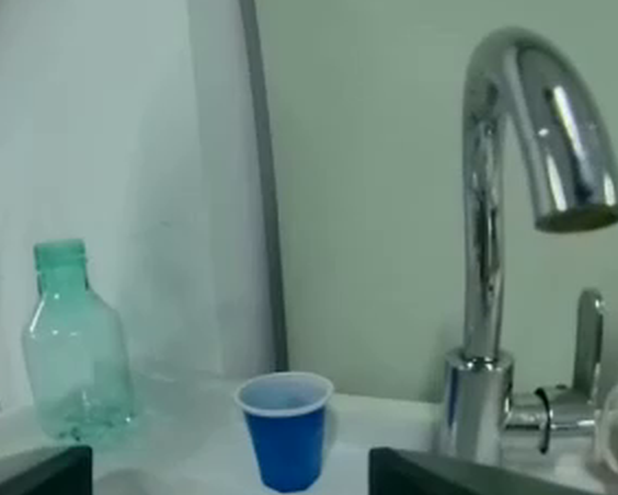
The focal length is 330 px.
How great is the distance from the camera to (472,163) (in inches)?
7.33

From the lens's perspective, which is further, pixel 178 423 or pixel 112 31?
pixel 112 31

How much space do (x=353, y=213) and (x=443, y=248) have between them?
111 millimetres

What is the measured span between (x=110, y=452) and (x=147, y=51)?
52.5 centimetres

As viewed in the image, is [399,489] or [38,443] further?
[38,443]

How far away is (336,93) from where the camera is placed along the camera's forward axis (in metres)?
0.416

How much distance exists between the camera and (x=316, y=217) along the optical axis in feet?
1.409

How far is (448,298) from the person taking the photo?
37.3 centimetres

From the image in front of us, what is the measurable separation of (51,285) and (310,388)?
12.14 inches

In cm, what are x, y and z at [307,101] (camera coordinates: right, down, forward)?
(0.4, -19.3, 43.2)

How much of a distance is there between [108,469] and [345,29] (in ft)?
1.847

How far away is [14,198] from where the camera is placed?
27.63 inches

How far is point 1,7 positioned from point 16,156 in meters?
0.921

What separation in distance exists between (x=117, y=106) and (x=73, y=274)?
29.3 centimetres

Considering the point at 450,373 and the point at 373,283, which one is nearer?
the point at 450,373

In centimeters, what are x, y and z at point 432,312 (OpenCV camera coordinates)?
(14.3, 7.1, 37.9)

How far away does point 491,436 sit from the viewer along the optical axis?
19.0 cm

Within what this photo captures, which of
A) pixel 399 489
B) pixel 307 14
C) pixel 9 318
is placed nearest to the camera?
pixel 399 489

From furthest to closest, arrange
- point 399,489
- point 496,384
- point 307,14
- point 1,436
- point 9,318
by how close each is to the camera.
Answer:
point 9,318 → point 307,14 → point 1,436 → point 496,384 → point 399,489

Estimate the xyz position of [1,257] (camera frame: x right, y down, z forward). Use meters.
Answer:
(-1.016, 0.008, 0.795)

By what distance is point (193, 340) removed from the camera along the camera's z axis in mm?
379

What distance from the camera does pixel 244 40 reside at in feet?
1.508

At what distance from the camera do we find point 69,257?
0.312 metres
